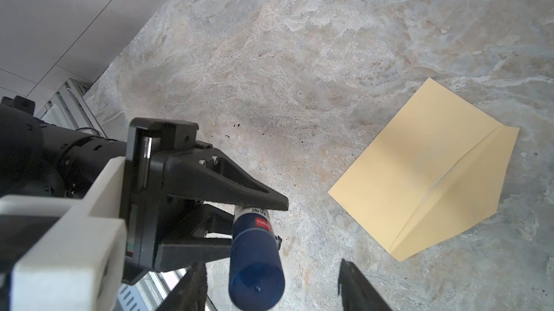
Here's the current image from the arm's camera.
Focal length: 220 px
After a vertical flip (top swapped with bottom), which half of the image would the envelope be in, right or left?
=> Right
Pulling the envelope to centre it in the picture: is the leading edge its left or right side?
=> Left
